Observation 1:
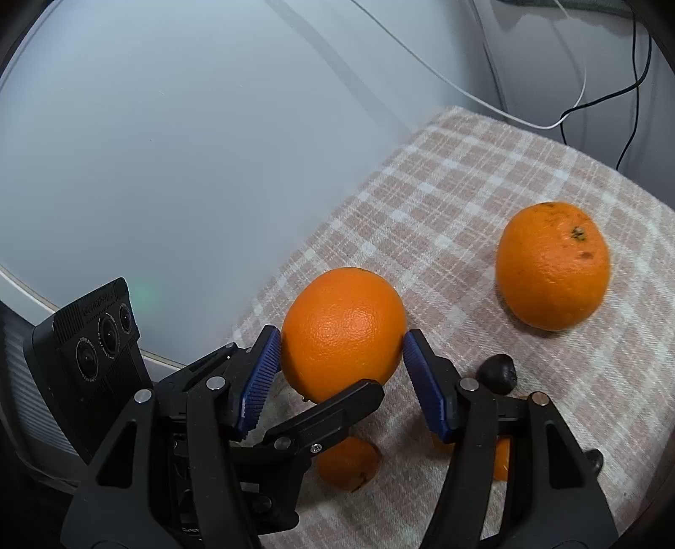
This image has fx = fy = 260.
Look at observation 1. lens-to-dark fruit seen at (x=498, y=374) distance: 0.111 m
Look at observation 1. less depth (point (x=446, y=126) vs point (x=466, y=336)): point (x=466, y=336)
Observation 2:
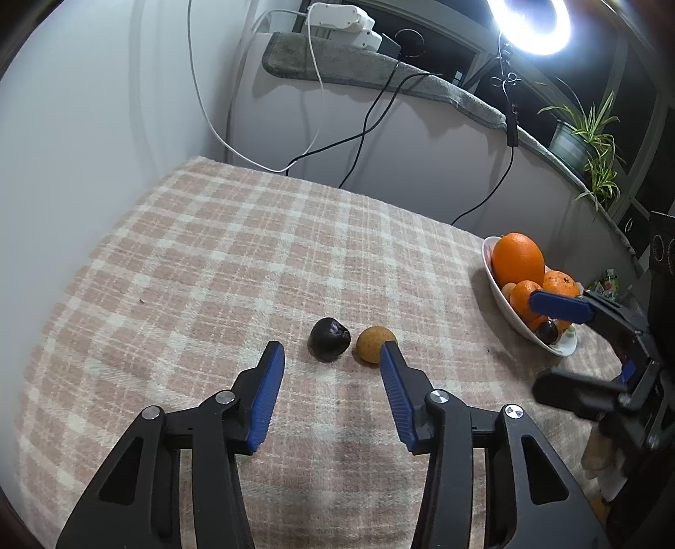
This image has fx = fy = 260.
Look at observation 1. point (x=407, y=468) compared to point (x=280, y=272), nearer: point (x=407, y=468)
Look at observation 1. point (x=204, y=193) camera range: 0.195 m
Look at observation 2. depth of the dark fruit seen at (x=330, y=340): 0.155 m
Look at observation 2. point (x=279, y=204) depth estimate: 0.260 m
